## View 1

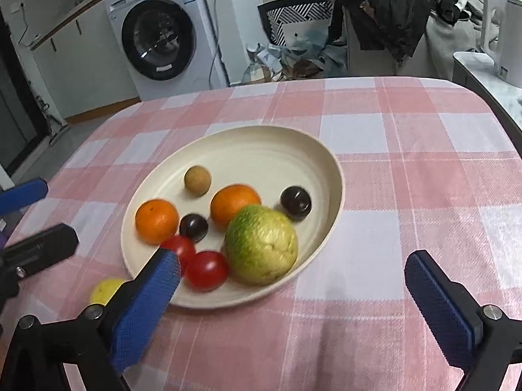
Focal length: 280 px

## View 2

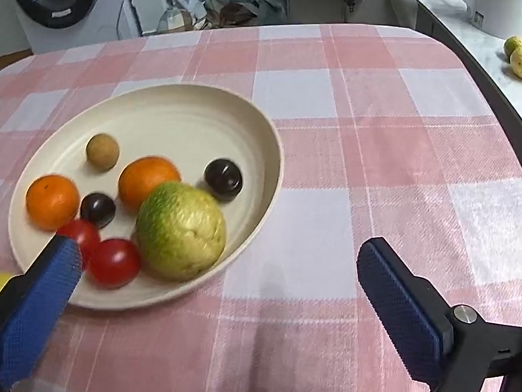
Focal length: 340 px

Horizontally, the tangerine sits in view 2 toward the left.
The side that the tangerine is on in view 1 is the left.
